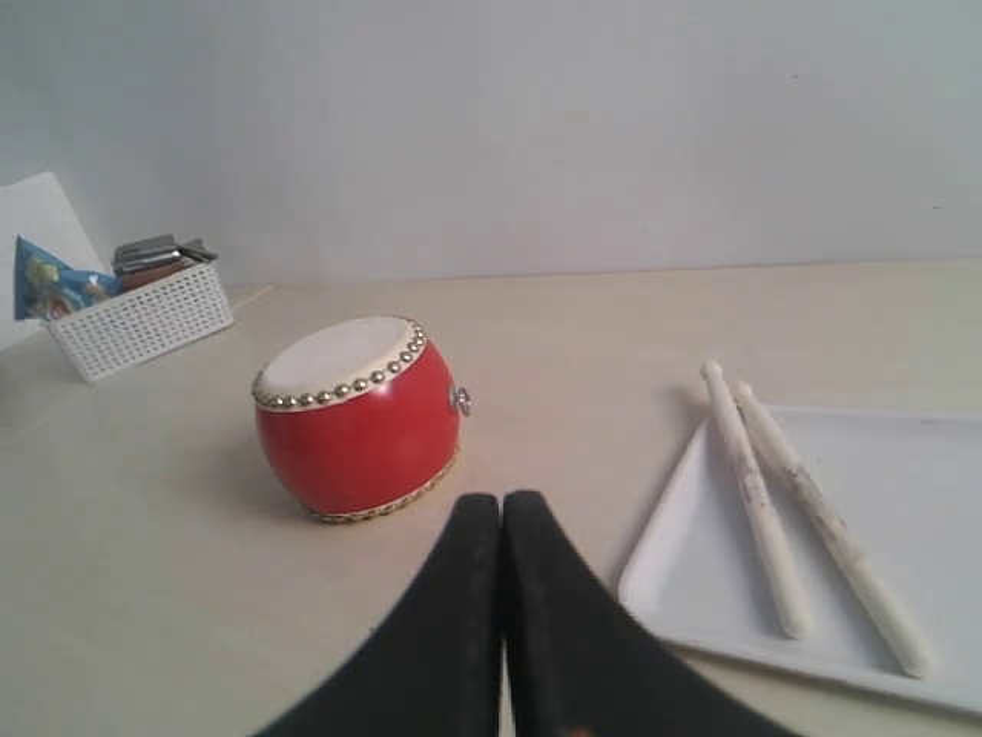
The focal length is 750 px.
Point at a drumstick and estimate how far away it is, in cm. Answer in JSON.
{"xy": [884, 610], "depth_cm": 33.2}
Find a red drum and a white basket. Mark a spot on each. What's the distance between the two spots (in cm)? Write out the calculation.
Red drum: at (359, 403), depth ≈ 47.5 cm
White basket: at (181, 307), depth ≈ 100.4 cm
Gap in the image plane ≈ 33.4 cm
Depth gap = 100.4 - 47.5 = 52.9 cm
Total distance = sqrt(gap in the image plane^2 + depth gap^2) = sqrt(33.4^2 + 52.9^2) = 62.6 cm
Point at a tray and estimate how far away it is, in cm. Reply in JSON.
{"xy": [898, 475], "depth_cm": 41.6}
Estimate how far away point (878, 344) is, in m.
0.545
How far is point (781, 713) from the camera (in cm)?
31.5
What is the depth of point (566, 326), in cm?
72.6
